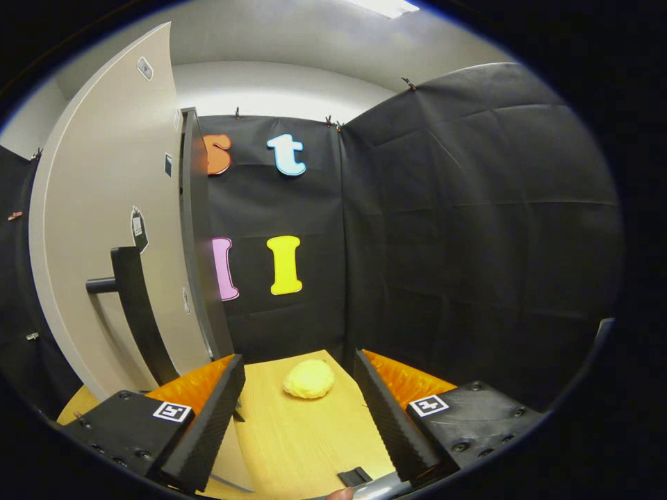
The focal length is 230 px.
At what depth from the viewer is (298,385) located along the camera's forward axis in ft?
1.907

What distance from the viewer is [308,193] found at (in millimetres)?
1170

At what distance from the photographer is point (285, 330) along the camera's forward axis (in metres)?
1.092

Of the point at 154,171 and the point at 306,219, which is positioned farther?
the point at 306,219

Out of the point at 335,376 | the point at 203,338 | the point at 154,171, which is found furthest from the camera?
the point at 335,376

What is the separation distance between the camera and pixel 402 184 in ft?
2.968

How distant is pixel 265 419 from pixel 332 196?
4.025 feet

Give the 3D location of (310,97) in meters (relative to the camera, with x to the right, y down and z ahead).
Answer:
(-0.098, -1.234, 1.241)

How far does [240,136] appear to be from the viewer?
38.35 inches

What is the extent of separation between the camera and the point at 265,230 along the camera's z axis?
104.7 centimetres

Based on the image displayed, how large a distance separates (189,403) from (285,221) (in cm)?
108.1

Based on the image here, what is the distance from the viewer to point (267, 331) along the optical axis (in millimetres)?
1041

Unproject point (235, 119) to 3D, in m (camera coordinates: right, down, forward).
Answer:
(-0.504, -0.836, 0.955)

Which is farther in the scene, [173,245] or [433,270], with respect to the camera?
[433,270]

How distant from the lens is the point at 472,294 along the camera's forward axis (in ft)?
2.107

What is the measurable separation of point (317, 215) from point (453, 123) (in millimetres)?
857

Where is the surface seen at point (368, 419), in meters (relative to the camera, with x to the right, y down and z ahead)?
(0.136, 0.558, 0.475)

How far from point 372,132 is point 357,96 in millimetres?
863

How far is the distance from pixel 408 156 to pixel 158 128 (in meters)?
0.896

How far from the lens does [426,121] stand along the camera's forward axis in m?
0.710

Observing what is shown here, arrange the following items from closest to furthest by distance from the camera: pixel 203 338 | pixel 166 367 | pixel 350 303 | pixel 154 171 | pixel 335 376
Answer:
pixel 166 367, pixel 154 171, pixel 203 338, pixel 335 376, pixel 350 303

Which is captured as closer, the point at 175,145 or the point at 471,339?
the point at 175,145

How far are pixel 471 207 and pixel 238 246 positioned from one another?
3.222 ft
